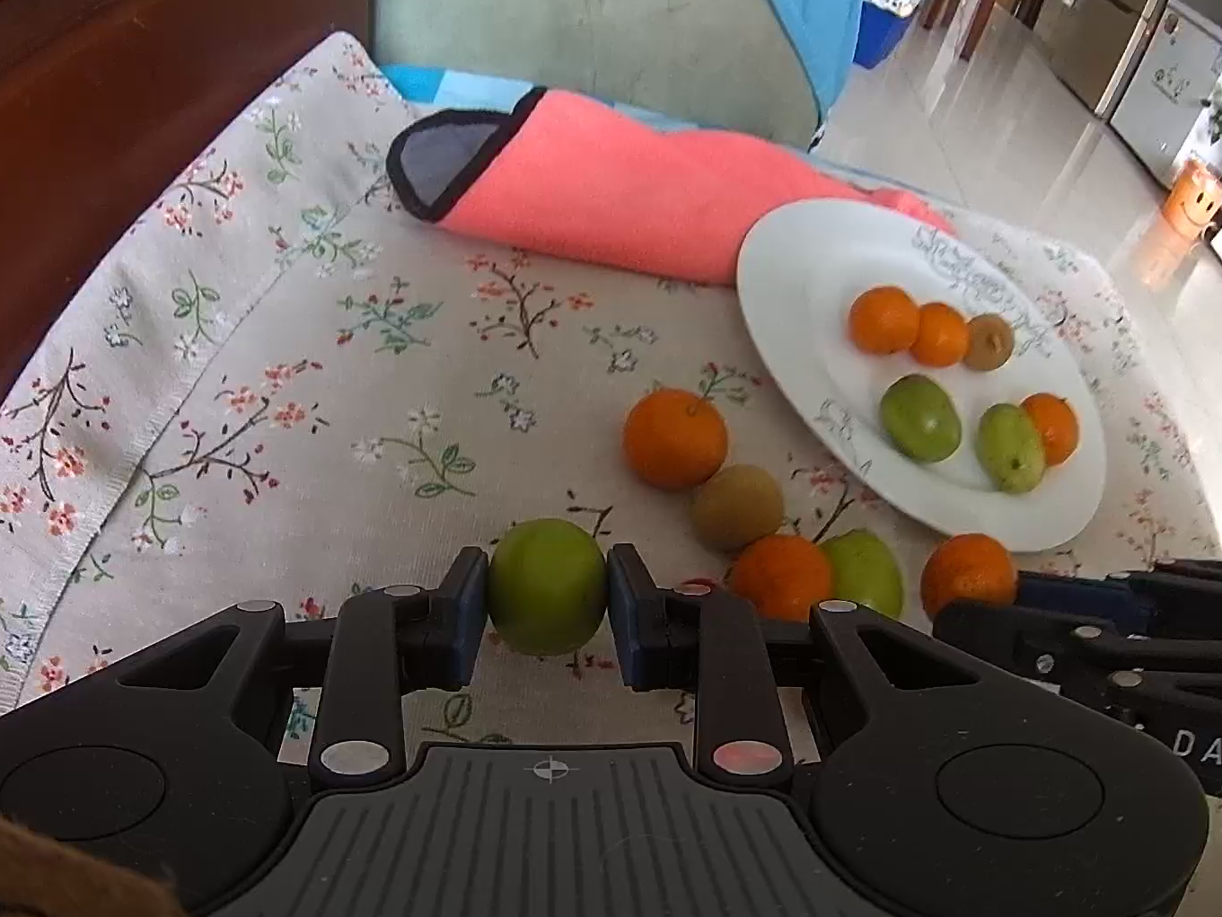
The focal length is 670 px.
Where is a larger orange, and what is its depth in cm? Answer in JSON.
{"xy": [674, 434], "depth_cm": 20.4}
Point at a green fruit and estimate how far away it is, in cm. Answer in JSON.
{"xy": [549, 572], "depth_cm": 13.8}
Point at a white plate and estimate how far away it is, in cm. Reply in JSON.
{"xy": [809, 256], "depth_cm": 29.6}
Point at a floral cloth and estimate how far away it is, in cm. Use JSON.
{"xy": [294, 393], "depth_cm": 22.2}
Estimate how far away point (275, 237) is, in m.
0.267
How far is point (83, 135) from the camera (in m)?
0.182
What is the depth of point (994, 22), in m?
2.798
